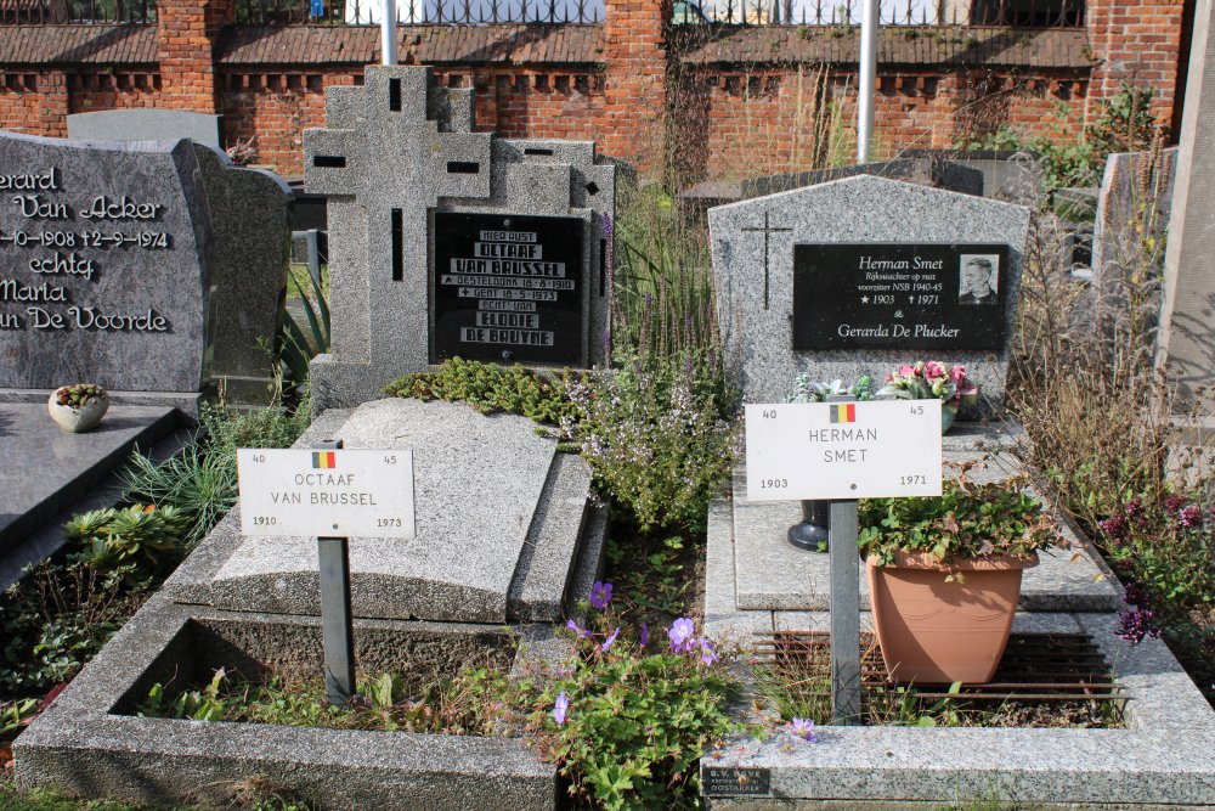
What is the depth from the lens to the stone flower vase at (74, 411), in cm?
553.1
